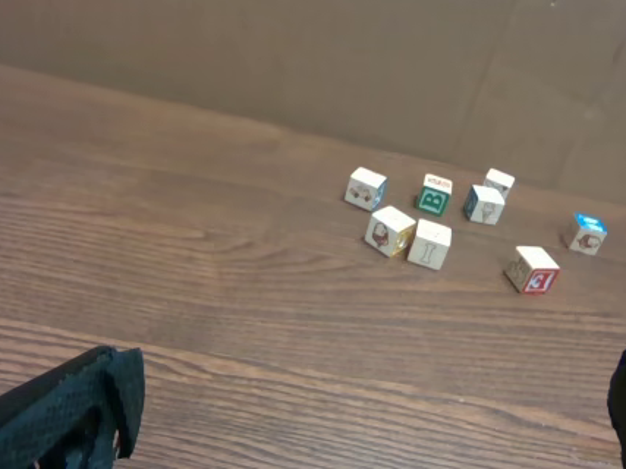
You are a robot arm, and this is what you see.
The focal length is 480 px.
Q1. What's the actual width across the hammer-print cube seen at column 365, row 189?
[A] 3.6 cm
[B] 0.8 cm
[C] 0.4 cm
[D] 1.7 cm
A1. [A]

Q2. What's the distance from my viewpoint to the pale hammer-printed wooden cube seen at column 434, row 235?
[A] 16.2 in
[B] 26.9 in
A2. [A]

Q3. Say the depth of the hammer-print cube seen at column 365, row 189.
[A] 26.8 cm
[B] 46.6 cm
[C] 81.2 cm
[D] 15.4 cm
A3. [B]

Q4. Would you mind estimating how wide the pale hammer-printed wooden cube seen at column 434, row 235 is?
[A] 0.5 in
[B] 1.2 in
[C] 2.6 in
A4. [B]

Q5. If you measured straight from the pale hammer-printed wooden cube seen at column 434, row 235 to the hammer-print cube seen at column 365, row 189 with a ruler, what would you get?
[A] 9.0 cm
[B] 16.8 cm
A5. [A]

